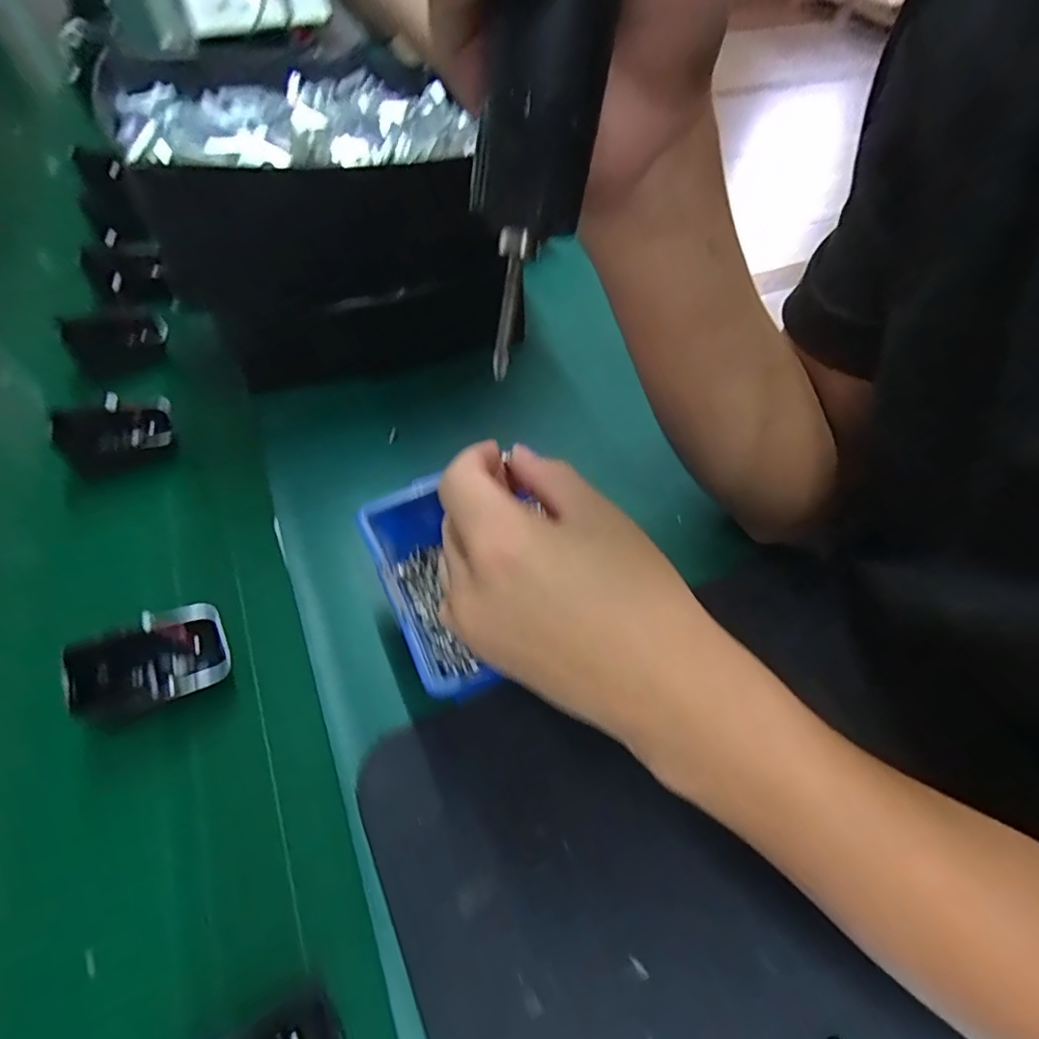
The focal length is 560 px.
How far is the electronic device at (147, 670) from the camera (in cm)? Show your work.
Edges: (64, 694), (225, 633)
Actual size ≈ 8.9 cm
Size in the image = √((225 − 64)² + (694 − 633)²) = 172 px
Depth = focal length × actual size / size in the image = 560 × 8.9 / 172 = 29.0 cm
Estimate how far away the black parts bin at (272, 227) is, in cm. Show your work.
Edges: (101, 125), (476, 125)
Actual size ≈ 28.1 cm
Size in the image = 476 − 101 = 375 px
Depth = focal length × actual size / size in the image = 560 × 28.1 / 375 = 42.0 cm
